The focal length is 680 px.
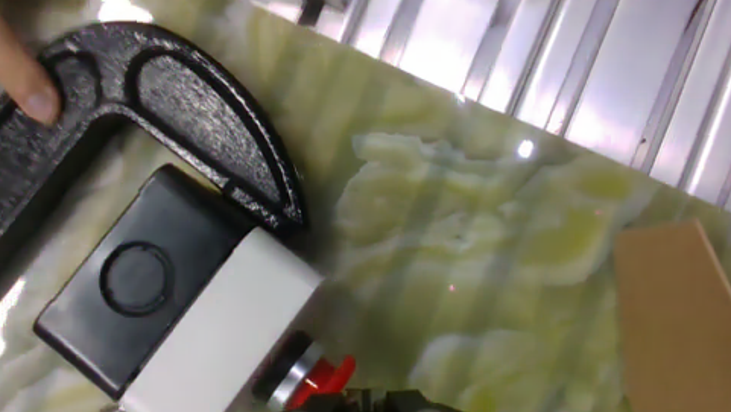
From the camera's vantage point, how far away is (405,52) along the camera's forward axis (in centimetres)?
30.3

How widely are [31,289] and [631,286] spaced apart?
250 millimetres

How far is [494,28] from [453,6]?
0.02 m

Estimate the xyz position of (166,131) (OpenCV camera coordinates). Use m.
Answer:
(-0.081, -0.030, 0.282)

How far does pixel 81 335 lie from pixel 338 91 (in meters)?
0.14

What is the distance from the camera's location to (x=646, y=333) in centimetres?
27.0

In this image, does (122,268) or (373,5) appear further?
(373,5)

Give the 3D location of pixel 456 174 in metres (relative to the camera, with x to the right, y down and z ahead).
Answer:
(0.039, -0.014, 0.296)

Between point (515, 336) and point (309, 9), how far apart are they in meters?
0.17

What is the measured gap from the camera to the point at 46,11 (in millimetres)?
305

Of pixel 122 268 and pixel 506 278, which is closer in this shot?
pixel 122 268

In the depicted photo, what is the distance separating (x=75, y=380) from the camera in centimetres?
28.9

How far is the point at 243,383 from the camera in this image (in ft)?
0.72

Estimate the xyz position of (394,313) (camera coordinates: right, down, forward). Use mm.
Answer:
(12, 46, 291)

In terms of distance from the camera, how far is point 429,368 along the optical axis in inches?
11.40

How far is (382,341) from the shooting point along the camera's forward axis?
291 mm

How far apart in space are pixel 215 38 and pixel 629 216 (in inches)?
7.70

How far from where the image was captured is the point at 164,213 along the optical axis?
229 mm

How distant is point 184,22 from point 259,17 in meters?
0.03

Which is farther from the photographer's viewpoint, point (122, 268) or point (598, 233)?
point (598, 233)

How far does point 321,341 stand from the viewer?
0.29 m
